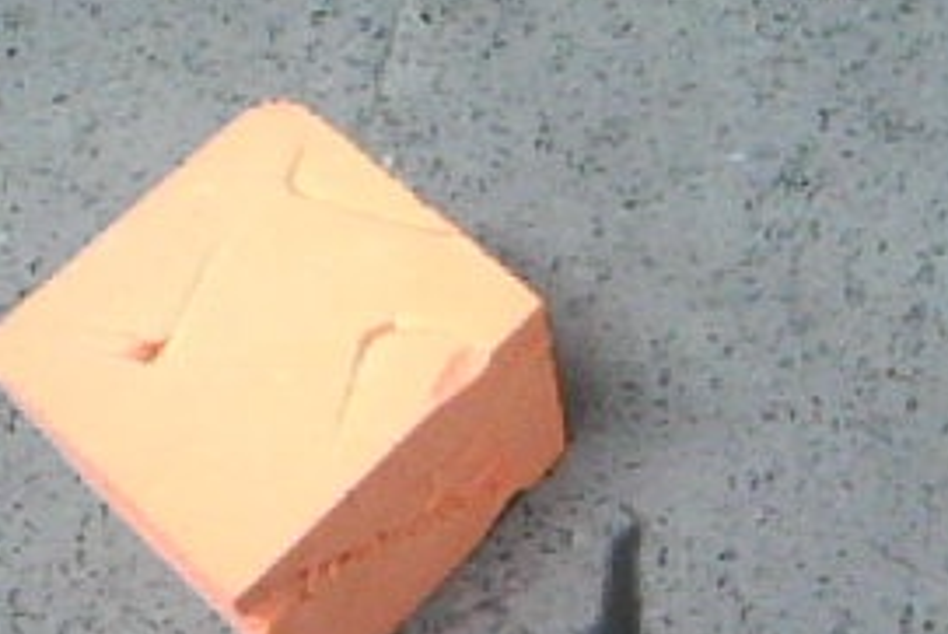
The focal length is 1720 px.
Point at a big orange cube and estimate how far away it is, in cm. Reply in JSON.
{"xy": [281, 366], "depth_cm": 25.2}
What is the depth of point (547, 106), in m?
0.340
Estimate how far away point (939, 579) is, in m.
0.291
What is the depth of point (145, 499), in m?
0.243
